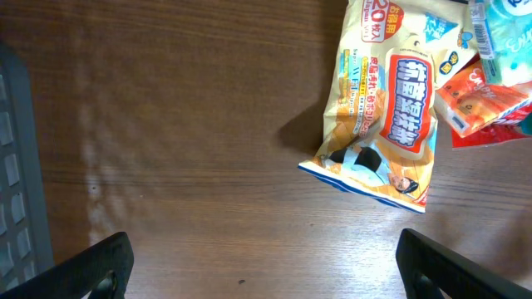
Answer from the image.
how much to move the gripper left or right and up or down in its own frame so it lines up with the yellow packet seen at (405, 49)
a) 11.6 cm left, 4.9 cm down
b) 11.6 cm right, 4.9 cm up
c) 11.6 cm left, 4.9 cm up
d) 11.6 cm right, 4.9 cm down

b)

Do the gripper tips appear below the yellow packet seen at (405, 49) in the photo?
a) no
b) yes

b)

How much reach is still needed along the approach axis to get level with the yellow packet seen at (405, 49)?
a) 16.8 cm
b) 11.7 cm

a)

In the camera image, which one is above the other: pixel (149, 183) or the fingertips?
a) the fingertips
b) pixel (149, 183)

b)

